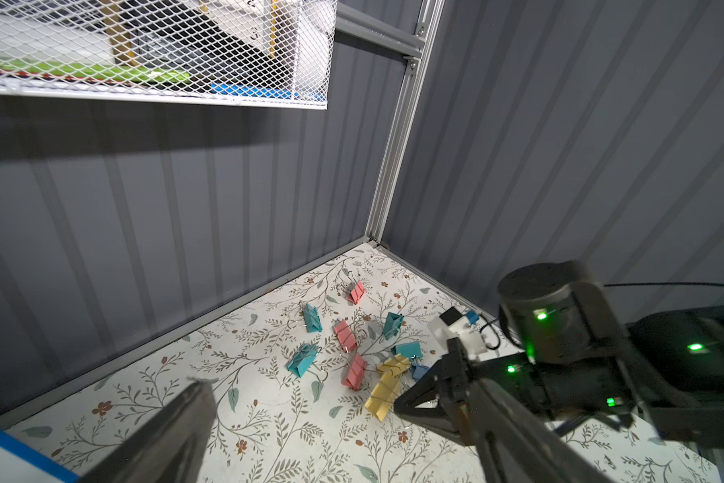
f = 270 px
> Is the gap between the fingertips and the teal binder clip at pixel [392, 324] smaller than 20 cm?
no
> For alignment with the blue clip at pixel [304, 356], is a left correction of the hand required?
yes
> By how much should the gripper move forward to bring its tips level with the pale yellow binder clip at pixel [384, 393], in centimeters?
19.4
> Sideways move to line up with the pale yellow binder clip at pixel [384, 393], please. Report lengths in centimeters. Positive means right.
6.8
